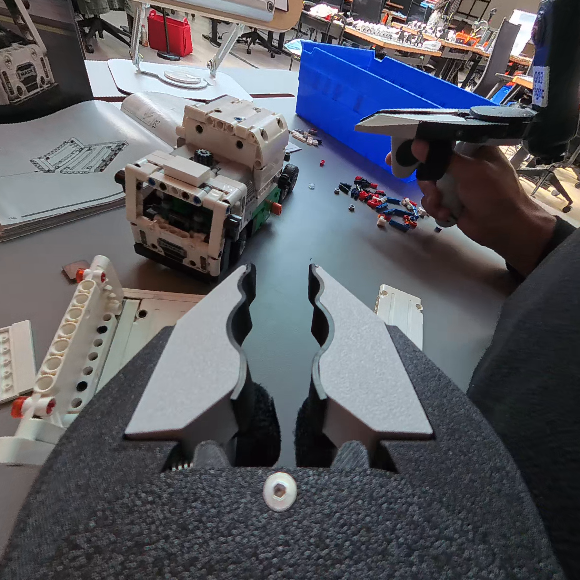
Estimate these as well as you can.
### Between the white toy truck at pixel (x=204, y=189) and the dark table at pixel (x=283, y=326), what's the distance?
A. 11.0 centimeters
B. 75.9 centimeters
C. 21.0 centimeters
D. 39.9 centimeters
A. 11.0 centimeters

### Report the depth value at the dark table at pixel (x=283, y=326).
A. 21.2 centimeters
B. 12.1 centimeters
A. 21.2 centimeters

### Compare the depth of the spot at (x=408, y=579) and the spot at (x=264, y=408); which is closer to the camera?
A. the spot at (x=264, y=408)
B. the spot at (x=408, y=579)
B. the spot at (x=408, y=579)

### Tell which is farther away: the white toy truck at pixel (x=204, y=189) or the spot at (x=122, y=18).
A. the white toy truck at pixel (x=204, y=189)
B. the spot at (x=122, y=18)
B. the spot at (x=122, y=18)

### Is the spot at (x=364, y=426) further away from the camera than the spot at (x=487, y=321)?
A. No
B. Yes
A. No

